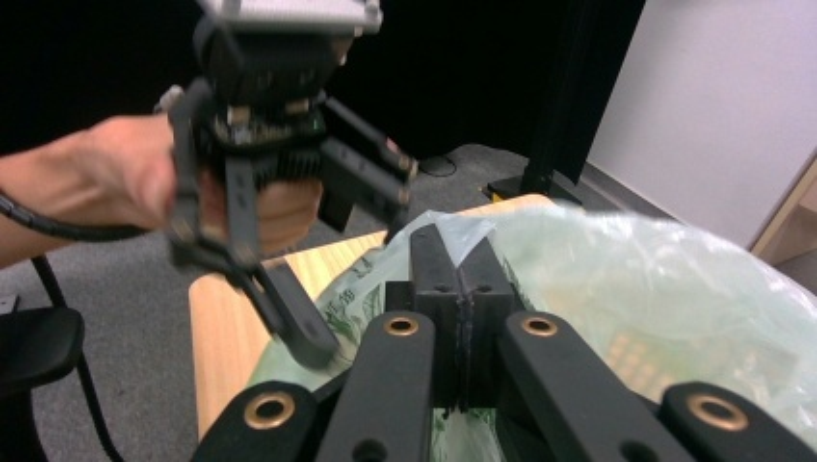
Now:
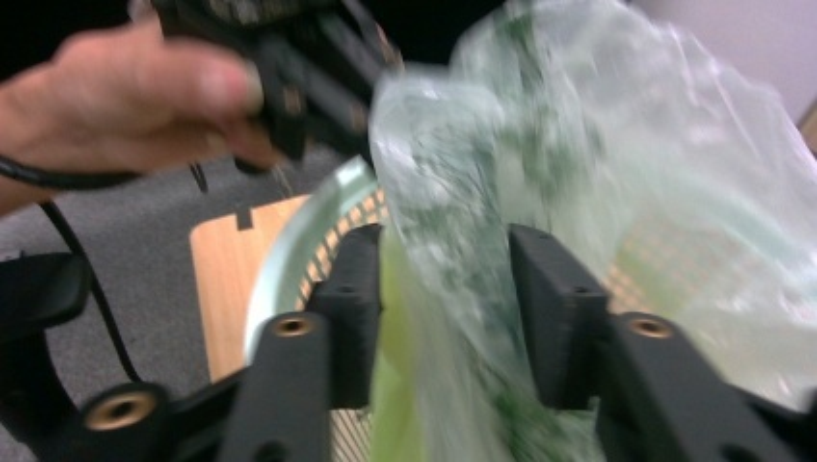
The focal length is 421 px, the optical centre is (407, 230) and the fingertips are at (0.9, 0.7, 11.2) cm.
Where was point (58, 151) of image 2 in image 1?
[74, 205]
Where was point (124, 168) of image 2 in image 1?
[130, 223]
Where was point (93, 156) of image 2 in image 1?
[104, 211]
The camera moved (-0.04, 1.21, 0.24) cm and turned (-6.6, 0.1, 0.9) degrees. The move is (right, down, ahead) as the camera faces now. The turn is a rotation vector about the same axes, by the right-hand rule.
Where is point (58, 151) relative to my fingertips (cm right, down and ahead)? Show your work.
Same point in image 1: (74, 205)
Lens distortion: too large to triangulate
Depth by eye ~ 21.5 cm
Right of the camera ~ -18.1 cm
Down from the camera ~ -4.1 cm
From the fingertips = (right, down, depth) - fingertips = (-18.1, -4.1, 21.5) - (0.9, 0.7, 11.2) = (-19.0, -4.8, 10.3) cm
Between the fingers? no
